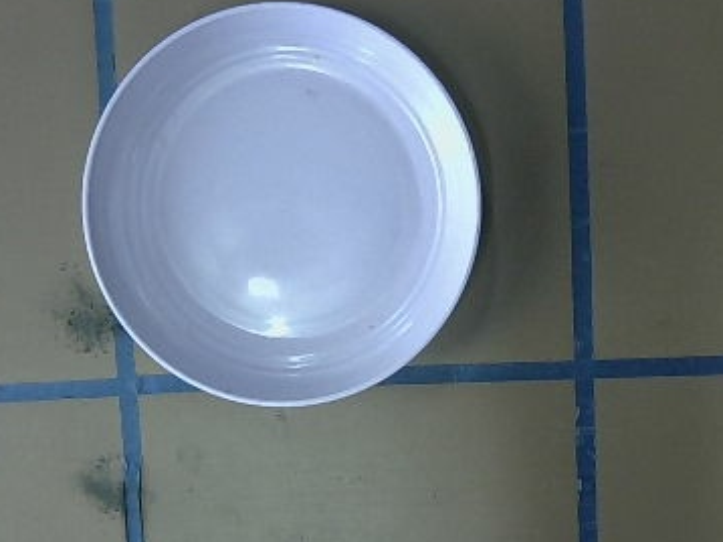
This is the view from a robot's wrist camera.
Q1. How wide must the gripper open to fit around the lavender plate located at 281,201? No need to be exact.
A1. 20 cm

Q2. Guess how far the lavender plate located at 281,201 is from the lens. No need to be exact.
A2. 48 cm

